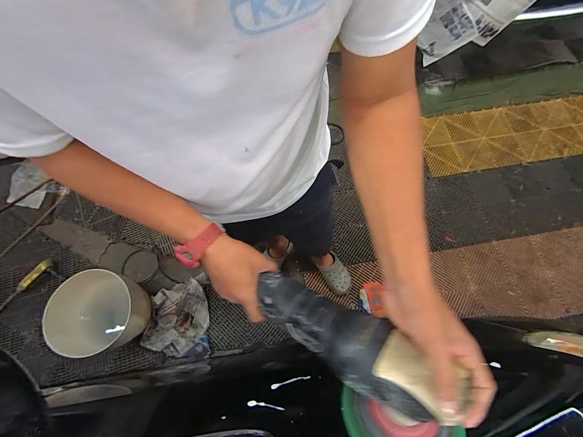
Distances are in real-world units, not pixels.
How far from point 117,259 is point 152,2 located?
151.4cm

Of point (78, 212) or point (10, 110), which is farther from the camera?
point (78, 212)

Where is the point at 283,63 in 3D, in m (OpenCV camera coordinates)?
(-0.007, -0.139, 0.243)

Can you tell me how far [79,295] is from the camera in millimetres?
1162

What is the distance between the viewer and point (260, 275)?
0.43 meters

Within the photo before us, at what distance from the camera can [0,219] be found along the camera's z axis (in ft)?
4.82

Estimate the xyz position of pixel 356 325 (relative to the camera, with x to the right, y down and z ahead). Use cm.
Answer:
(8.4, 13.9, 35.1)

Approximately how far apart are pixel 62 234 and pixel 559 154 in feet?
9.34

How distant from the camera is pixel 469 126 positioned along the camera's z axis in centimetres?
164.5

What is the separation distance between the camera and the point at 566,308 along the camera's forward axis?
52.29 inches

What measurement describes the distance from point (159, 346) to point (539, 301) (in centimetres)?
176.3

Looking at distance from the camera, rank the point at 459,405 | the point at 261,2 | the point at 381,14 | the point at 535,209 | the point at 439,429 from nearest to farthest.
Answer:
1. the point at 261,2
2. the point at 381,14
3. the point at 459,405
4. the point at 439,429
5. the point at 535,209

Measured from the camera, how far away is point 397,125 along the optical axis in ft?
1.04

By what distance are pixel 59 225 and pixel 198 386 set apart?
115.1 cm

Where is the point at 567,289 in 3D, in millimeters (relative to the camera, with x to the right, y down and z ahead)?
(1402, 362, 1377)

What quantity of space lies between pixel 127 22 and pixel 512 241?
1.78 metres

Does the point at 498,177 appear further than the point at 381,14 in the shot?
Yes

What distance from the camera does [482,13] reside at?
1255 mm

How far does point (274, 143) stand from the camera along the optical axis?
0.34 m

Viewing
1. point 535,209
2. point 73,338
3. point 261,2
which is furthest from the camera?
point 535,209

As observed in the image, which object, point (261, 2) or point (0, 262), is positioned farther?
point (0, 262)

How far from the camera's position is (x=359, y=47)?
267 mm

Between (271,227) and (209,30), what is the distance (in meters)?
0.53
